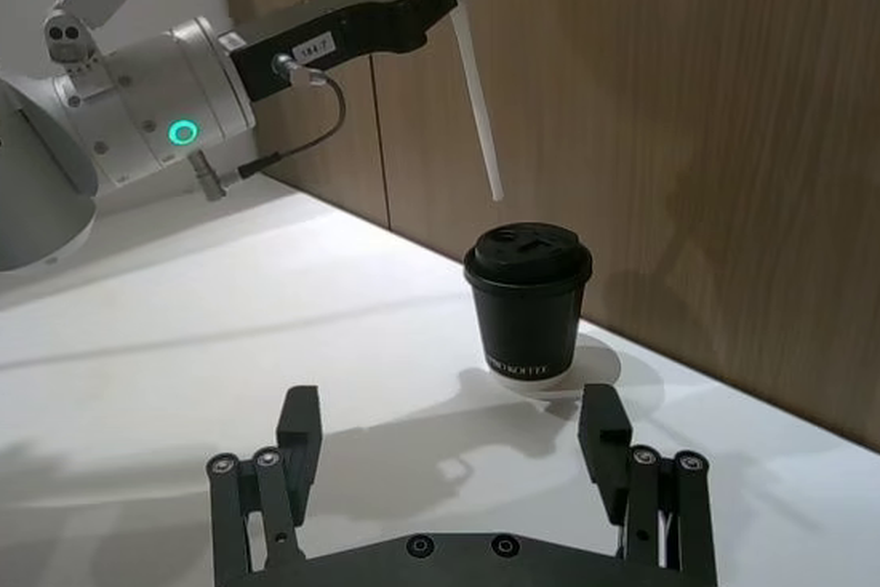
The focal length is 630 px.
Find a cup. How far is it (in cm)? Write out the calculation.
Location: (527, 269)
Opposite edges: (504, 376), (537, 223)
Size in the image = sqrt((537 - 504)**2 + (376 - 223)**2) = 157 px
True size ~ 11.4 cm
Depth = focal length * true size / size in the image = 630 * 11.4 / 157 = 45.7 cm
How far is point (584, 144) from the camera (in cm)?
47.9
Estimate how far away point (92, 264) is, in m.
0.751
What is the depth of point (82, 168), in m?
0.291
